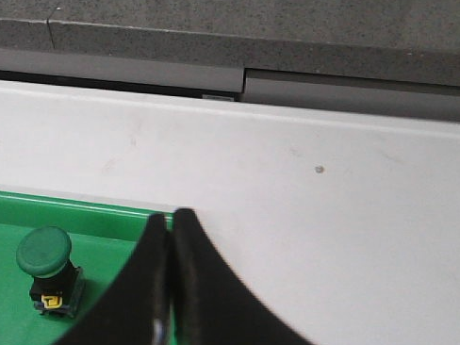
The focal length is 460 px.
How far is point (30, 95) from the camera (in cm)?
58.1
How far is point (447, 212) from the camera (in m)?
0.436
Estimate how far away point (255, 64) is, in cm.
50.6
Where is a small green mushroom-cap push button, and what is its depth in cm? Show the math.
Position in the image: (42, 253)
Opposite edges: (17, 252), (70, 252)
Size in the image = 70 - 17 = 53 px
Physical size ≈ 3.7 cm
Depth = focal length * physical size / size in the image = 460 * 3.7 / 53 = 32.1 cm
